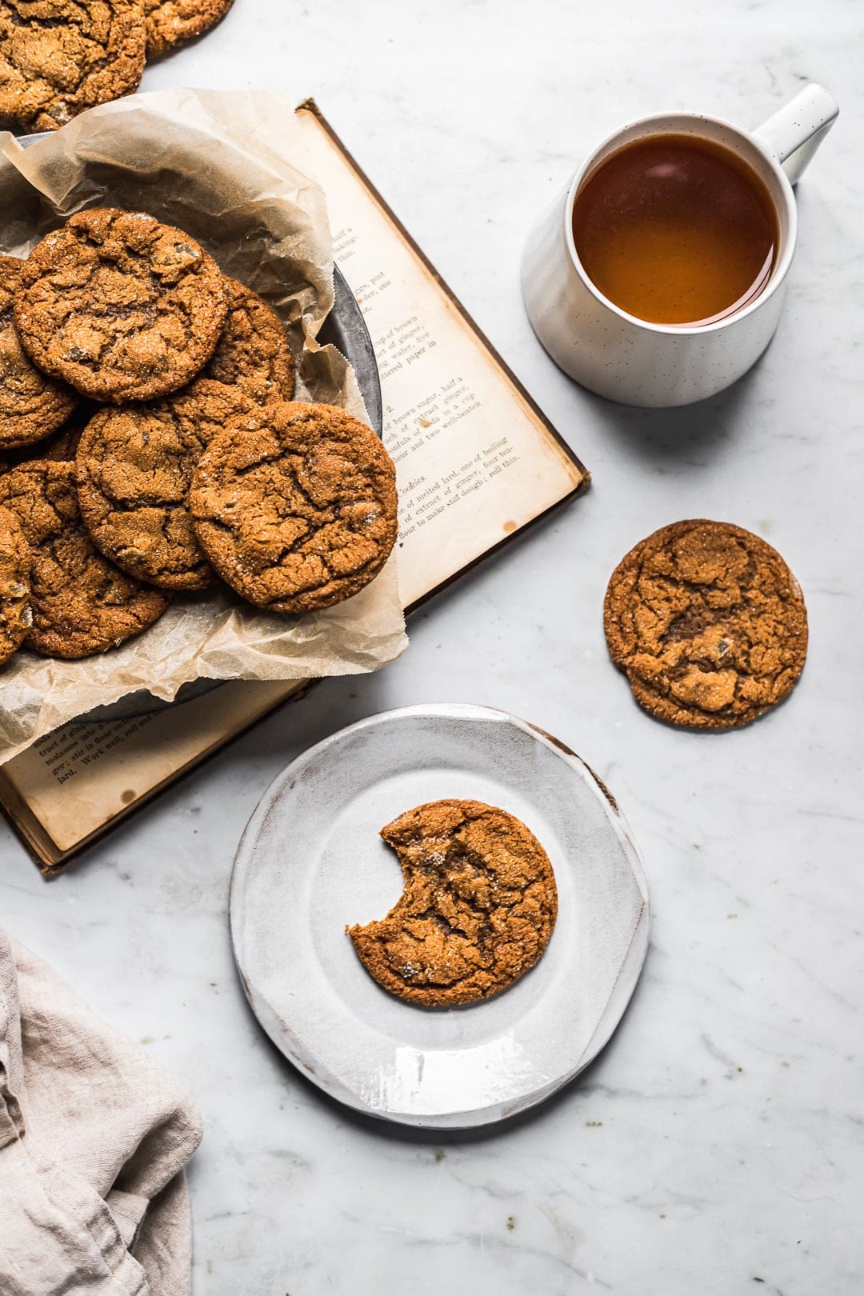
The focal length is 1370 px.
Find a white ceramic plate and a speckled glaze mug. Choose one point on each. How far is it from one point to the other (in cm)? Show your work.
White ceramic plate: pixel (363, 880), depth ≈ 52.1 cm
Speckled glaze mug: pixel (642, 342), depth ≈ 48.6 cm
Difference across the image ≈ 22.0 cm
Depth difference = 52.1 - 48.6 = 3.5 cm
Total distance = √(difference across the image² + depth difference²) = √(22.0² + 3.5²) = 22.3 cm
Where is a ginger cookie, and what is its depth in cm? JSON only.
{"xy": [705, 625], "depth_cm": 52.8}
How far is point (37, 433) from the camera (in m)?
0.475
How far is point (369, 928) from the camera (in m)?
0.514
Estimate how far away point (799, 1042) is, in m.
0.545
